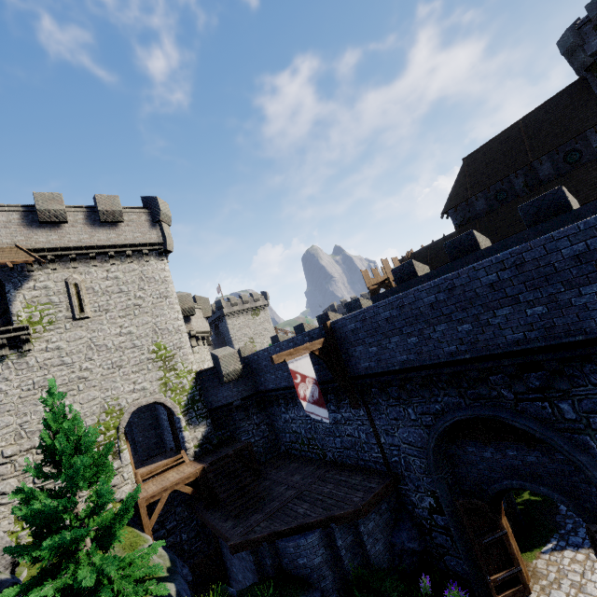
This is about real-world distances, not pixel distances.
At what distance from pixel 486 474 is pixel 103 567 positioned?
41.2 ft

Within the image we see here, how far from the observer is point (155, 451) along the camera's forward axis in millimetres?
23812

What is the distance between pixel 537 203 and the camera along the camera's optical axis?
10594 millimetres

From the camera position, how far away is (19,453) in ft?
46.5

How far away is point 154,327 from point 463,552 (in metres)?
19.0

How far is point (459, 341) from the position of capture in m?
9.30

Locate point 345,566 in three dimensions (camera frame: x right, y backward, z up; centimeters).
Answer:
(173, -1097, -985)

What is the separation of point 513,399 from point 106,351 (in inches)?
776

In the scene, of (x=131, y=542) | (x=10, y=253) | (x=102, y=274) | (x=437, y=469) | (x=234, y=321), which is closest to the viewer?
(x=437, y=469)

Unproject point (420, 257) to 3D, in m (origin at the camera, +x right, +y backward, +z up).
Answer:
(15.22, -37.31, 5.07)

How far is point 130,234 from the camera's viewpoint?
20.0 metres

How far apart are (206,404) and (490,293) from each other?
17.7 m

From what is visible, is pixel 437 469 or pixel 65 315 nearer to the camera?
pixel 437 469

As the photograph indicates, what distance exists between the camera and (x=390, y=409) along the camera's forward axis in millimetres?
12492

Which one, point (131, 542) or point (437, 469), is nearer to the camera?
point (437, 469)

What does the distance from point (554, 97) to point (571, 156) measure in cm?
711

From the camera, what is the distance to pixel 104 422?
16500 millimetres

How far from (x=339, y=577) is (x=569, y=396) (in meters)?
10.1

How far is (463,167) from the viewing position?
35.9m

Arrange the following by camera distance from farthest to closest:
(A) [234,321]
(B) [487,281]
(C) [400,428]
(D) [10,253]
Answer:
(A) [234,321] → (D) [10,253] → (C) [400,428] → (B) [487,281]

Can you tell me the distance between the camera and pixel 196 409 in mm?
19250

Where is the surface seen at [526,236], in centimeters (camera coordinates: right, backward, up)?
(801, -1048, 218)

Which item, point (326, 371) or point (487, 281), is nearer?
point (487, 281)
